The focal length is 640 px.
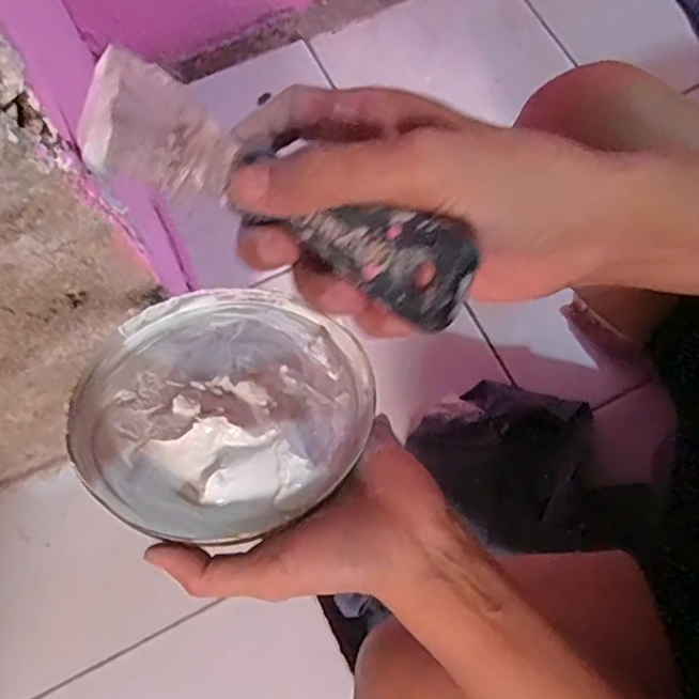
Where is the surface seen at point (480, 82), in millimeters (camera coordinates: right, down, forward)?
(173, -352, 841)

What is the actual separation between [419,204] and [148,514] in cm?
19.3

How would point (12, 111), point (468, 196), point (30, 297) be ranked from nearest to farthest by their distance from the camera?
1. point (468, 196)
2. point (12, 111)
3. point (30, 297)

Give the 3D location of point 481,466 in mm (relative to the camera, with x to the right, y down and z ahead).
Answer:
(131, 116, 633)

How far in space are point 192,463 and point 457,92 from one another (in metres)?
0.708

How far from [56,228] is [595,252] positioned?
0.774 feet

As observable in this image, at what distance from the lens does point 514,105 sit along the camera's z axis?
2.770 feet

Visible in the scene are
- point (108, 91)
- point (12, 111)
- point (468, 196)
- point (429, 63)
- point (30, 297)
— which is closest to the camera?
point (468, 196)

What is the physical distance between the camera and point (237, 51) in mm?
849

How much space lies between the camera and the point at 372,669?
1.131 feet

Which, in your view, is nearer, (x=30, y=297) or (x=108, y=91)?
(x=108, y=91)

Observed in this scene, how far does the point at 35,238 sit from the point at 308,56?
2.116ft

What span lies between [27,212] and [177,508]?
14.7 cm

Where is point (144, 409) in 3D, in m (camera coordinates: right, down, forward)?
(-0.104, 0.031, 0.323)

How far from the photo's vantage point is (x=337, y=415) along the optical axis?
1.066 feet

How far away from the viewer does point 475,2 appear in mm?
863

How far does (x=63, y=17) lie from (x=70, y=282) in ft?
1.819

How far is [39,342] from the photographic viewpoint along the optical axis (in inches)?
14.96

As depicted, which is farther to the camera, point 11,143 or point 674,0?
point 674,0

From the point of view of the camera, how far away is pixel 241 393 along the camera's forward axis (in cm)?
31.3

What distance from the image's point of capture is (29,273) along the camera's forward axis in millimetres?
317

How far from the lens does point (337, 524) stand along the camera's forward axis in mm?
278

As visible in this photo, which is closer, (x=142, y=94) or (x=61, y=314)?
(x=142, y=94)
